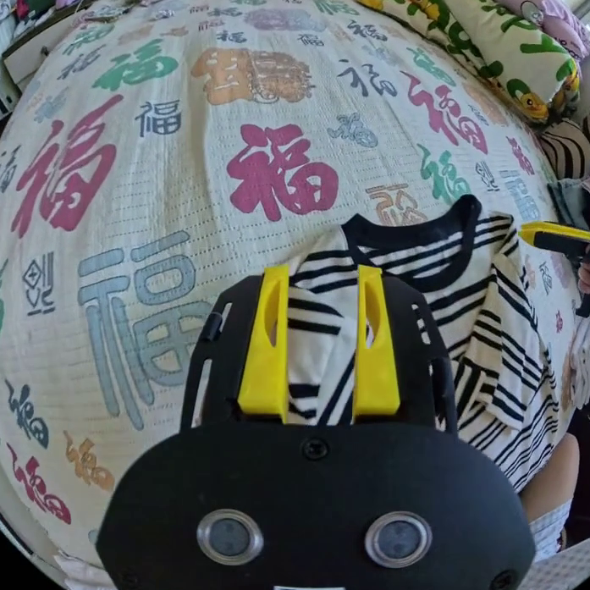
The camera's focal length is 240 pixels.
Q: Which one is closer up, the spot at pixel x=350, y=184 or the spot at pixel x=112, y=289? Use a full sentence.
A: Depth-wise, of the spot at pixel x=350, y=184 and the spot at pixel x=112, y=289, the nearer is the spot at pixel x=112, y=289.
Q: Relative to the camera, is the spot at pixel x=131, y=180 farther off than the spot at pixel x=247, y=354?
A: Yes.
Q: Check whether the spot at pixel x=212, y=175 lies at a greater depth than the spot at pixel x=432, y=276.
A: No.
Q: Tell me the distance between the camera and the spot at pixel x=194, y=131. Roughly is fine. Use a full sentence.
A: Measured from the camera, the spot at pixel x=194, y=131 is 21 centimeters away.
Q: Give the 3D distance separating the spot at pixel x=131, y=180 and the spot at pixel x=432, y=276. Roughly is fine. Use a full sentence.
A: The distance of the spot at pixel x=131, y=180 from the spot at pixel x=432, y=276 is about 34 centimeters.
